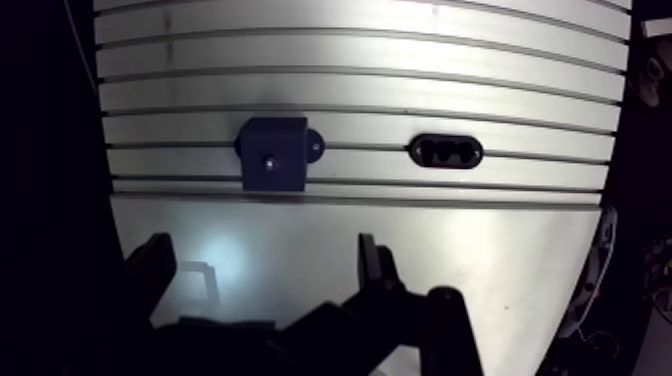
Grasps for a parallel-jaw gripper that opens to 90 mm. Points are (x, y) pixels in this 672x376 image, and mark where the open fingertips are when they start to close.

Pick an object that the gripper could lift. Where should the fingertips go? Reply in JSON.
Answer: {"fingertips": [[447, 174], [449, 133]]}

